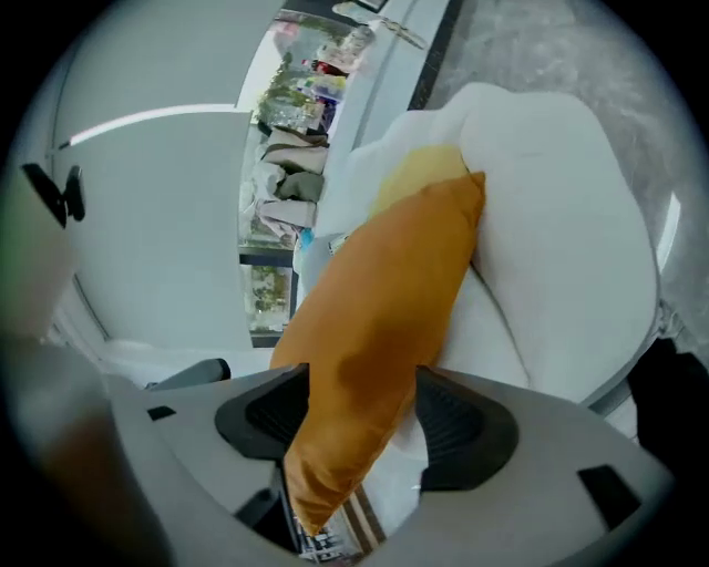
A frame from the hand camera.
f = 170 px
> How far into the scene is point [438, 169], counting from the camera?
Point [438, 169] appears at a camera distance of 29.2 centimeters.
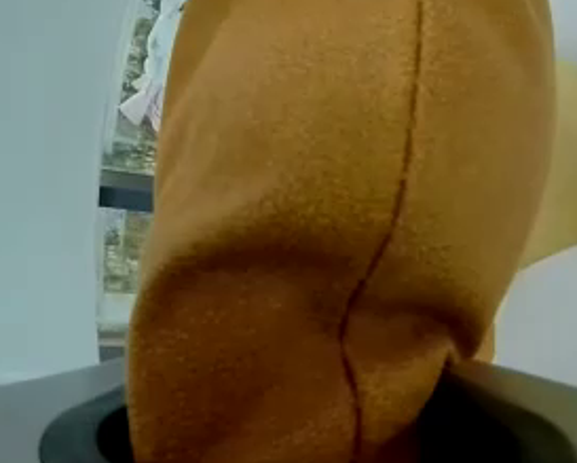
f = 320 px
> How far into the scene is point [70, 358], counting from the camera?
Point [70, 358] appears at a camera distance of 119.5 centimeters.
